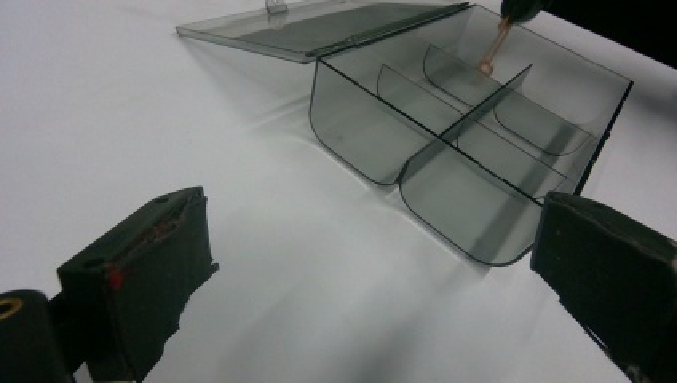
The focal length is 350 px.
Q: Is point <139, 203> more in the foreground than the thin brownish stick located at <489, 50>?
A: Yes.
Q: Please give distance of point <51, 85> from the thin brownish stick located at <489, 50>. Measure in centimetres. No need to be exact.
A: 29 centimetres.
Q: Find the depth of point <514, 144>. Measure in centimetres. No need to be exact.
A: 23 centimetres.
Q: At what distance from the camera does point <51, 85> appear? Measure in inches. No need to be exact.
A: 7 inches.
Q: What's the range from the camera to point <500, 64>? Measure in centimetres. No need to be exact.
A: 27 centimetres.
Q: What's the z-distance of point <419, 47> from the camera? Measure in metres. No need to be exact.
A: 0.23 metres.
